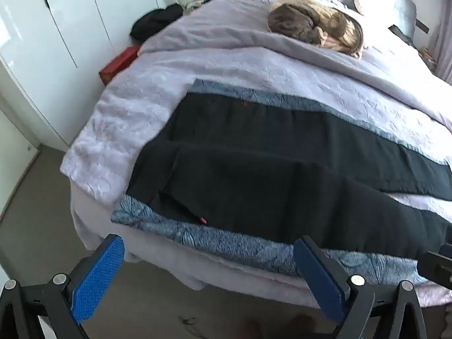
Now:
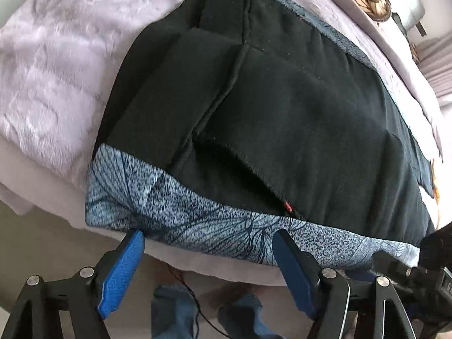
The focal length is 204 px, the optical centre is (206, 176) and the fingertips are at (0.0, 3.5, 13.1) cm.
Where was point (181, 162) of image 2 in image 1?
[153, 201]
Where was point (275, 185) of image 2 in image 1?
[194, 210]
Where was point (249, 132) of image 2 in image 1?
[181, 187]
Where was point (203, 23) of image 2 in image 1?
[174, 135]
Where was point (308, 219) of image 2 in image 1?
[218, 227]
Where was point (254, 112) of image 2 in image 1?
[183, 178]
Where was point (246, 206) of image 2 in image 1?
[179, 219]
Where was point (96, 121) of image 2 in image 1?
[125, 188]
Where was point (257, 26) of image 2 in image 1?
[203, 126]
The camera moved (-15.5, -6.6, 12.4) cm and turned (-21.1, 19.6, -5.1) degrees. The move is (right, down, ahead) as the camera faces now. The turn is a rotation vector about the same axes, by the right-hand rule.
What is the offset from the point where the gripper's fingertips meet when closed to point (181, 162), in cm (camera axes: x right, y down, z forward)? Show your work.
Match in image 1: (153, 201)
Lens distortion: small
Corrected for the turn = (153, 201) rotated by (21.1, -19.6, 5.1) degrees = (65, 112)
Parallax in x = 65 - 181 = -116 px
Pixels from centre = 65 - 206 = -141 px
Depth = (focal length × move right - pixels from centre × move ahead) / parallax = (204 × (-15.5) - (-141) × 12.4) / (-116) = (-3162 - (-1748.4)) / (-116) = -1413.6 / (-116) = 12.2 cm
Right of the camera = (x - centre x) × depth / focal length = (181 - 206) × 12.2 / 204 = -1.5 cm
Down from the camera = (y - centre y) × depth / focal length = (162 - 176) × 12.2 / 204 = -0.8 cm
From the fingertips = (right, down, depth) - fingertips = (-1.5, -0.8, 12.2) - (0.0, 3.5, 13.1) = (-1.5, -4.3, -0.9) cm
Would the fingertips close on that exact spot? no
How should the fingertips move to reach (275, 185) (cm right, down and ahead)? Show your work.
Match in image 1: (194, 210)
Lens distortion: small
Corrected for the turn = (194, 210) rotated by (21.1, -19.6, 5.1) degrees = (119, 128)
Parallax in x = 119 - 275 = -156 px
Pixels from centre = 119 - 206 = -87 px
Depth = (focal length × move right - pixels from centre × move ahead) / parallax = (204 × (-15.5) - (-87) × 12.4) / (-156) = (-3162 - (-1078.8)) / (-156) = -2083.2 / (-156) = 13.4 cm
Right of the camera ≈ 4.7 cm
Down from the camera ≈ 0.6 cm
From the fingertips = (right, down, depth) - fingertips = (4.7, 0.6, 13.4) - (0.0, 3.5, 13.1) = (4.7, -2.9, 0.3) cm
Would the fingertips close on that exact spot? no
